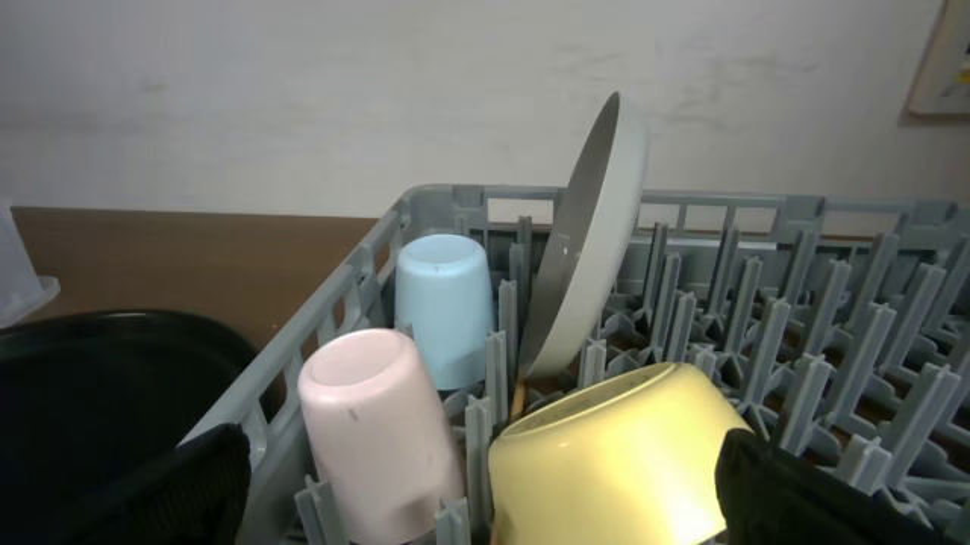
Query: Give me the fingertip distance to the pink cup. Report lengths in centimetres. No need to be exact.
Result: The gap from the gripper tips to the pink cup is around 13 centimeters.
